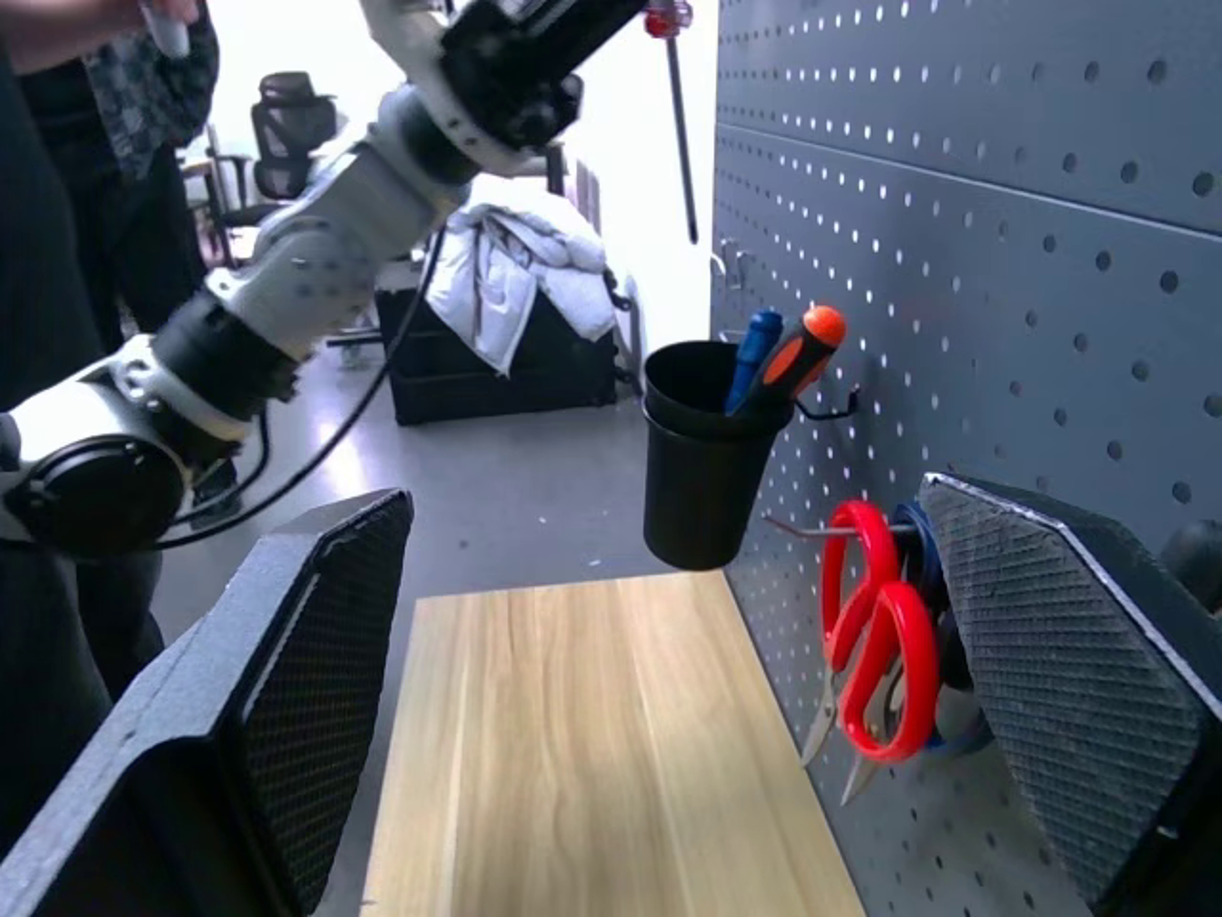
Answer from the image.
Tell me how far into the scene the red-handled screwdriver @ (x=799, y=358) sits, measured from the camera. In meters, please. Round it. Maybe 0.36 m.
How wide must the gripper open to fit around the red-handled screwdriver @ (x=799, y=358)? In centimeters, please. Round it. 2 cm or so.
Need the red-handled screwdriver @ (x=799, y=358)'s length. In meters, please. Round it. I'd say 0.06 m.
